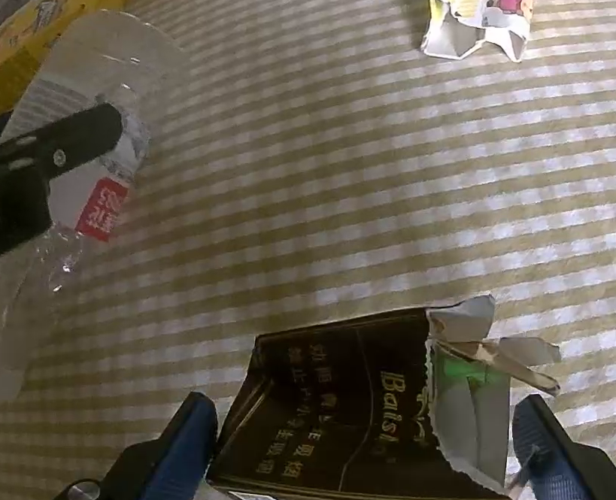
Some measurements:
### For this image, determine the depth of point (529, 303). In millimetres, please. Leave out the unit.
126

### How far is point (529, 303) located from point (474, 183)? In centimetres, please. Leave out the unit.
4.4

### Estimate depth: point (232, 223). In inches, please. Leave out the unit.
6.7

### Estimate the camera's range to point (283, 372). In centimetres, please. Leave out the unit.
12.1

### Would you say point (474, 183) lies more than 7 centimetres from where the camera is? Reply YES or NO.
YES

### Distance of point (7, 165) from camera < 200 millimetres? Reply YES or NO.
YES

